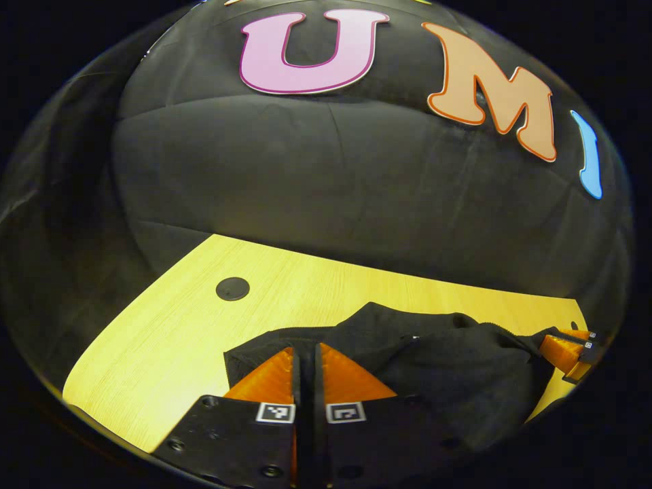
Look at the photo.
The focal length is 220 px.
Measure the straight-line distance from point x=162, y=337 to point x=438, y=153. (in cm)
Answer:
approx 51.2 cm
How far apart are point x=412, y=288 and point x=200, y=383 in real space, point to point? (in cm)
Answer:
That's roughly 36.5 cm.
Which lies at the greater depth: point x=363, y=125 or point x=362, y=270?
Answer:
Point x=362, y=270 is the more distant one.
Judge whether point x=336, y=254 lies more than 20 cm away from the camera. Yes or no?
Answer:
yes
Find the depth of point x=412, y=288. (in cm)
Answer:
Estimated at 36.0 cm.
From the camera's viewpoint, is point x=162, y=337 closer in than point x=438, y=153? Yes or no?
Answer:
yes
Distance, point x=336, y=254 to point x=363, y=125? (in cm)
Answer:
approx 27.8 cm
